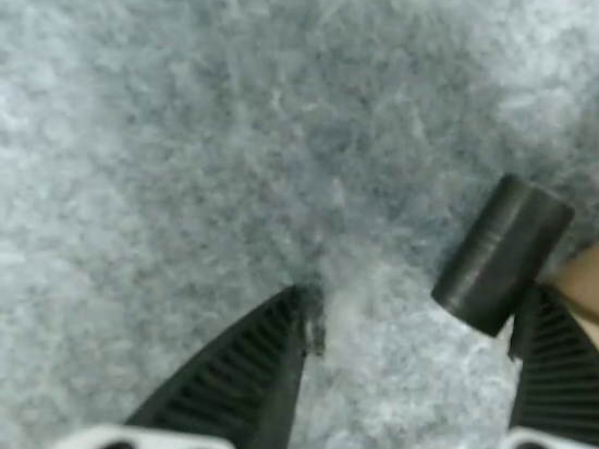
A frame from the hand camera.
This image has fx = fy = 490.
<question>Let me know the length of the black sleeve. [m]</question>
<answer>0.034 m.</answer>
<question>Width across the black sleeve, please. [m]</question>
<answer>0.018 m.</answer>
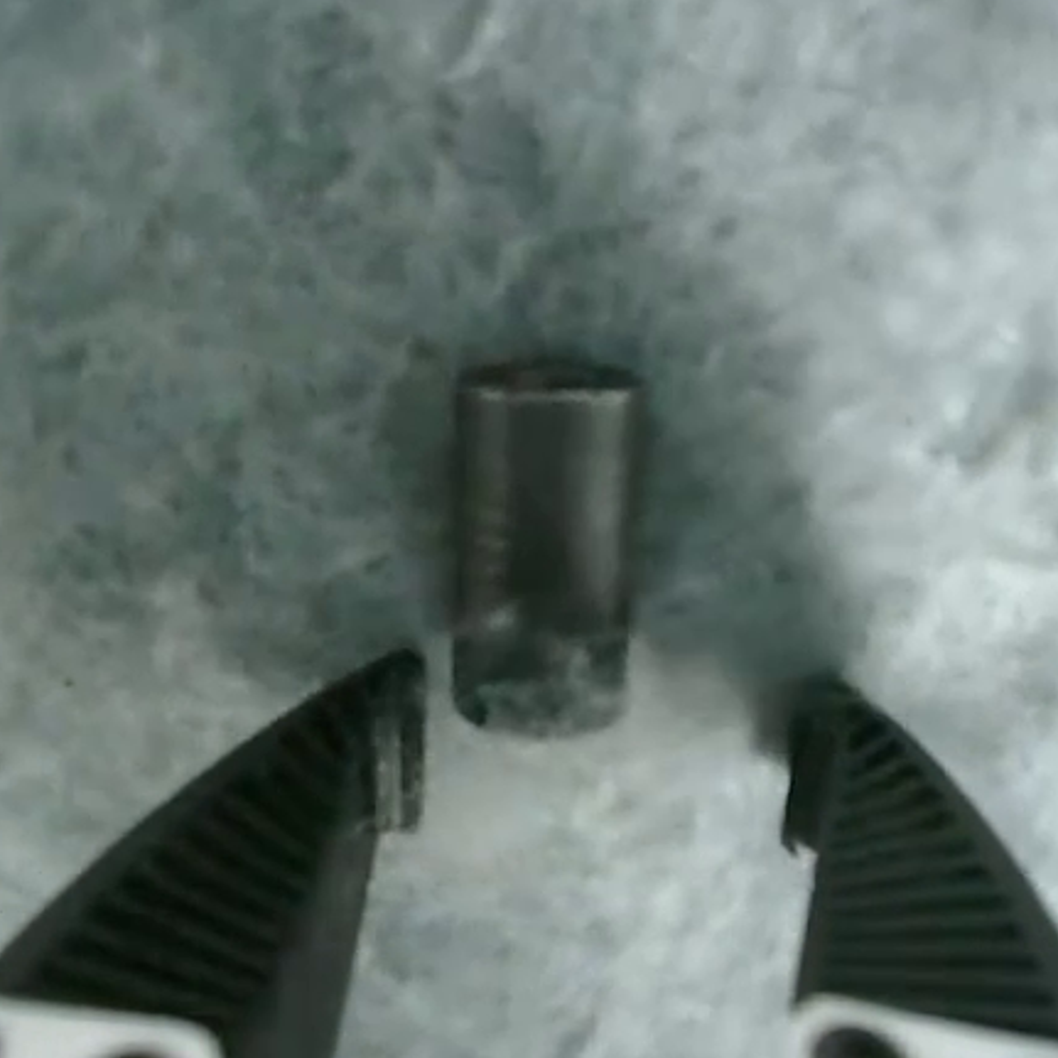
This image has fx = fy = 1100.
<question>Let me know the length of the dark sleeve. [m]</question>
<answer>0.037 m.</answer>
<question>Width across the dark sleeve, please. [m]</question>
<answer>0.018 m.</answer>
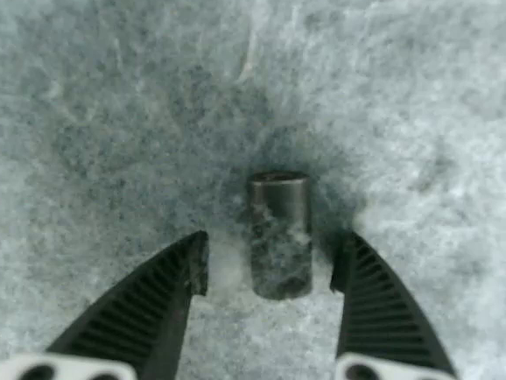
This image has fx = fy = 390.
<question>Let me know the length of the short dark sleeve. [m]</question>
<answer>0.037 m.</answer>
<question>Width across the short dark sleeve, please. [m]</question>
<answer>0.017 m.</answer>
